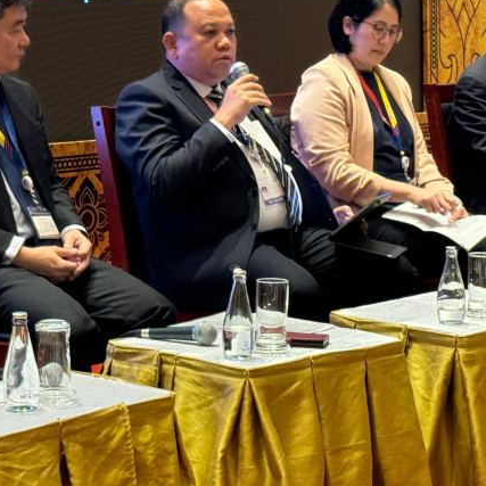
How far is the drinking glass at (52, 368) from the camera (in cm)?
237.9
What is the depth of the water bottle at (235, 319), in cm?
269.9
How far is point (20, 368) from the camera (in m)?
2.330
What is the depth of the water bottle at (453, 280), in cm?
310.0
